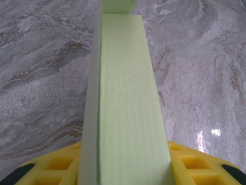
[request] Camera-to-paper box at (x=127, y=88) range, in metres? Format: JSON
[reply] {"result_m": 0.079}
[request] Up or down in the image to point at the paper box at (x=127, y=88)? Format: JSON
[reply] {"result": "up"}
